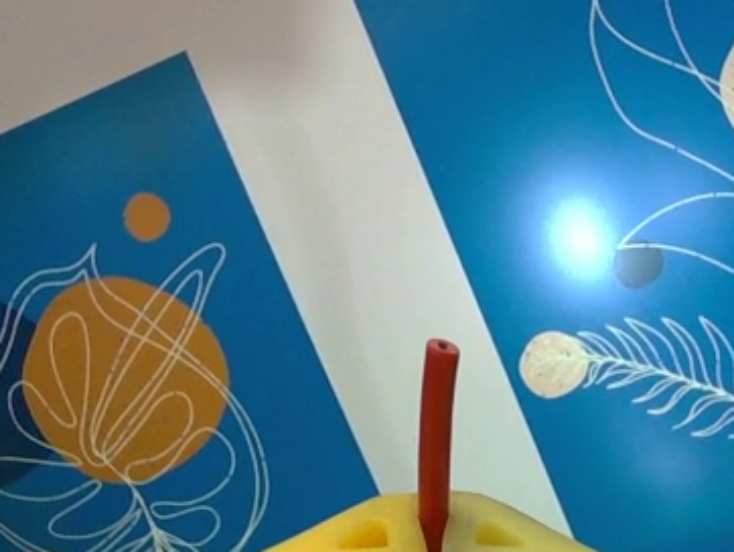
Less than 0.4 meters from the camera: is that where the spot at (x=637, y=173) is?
no
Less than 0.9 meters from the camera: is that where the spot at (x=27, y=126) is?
yes
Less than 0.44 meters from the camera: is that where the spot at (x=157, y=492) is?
no
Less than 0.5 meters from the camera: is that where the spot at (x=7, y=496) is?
no
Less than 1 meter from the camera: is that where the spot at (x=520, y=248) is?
yes
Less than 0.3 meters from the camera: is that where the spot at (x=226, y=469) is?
no
